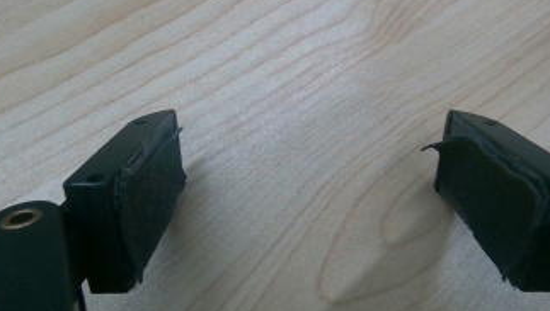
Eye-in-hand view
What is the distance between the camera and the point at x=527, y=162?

Roughly 6.7 centimeters from the viewpoint.

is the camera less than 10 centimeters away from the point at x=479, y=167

Yes

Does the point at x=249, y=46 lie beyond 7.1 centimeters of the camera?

Yes

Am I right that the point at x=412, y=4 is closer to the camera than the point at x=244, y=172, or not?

No

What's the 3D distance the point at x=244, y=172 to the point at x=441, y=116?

Approximately 6.5 centimeters.

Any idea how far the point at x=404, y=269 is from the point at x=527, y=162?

Best guess: 4.4 centimeters.

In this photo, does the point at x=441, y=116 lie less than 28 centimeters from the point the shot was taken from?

Yes

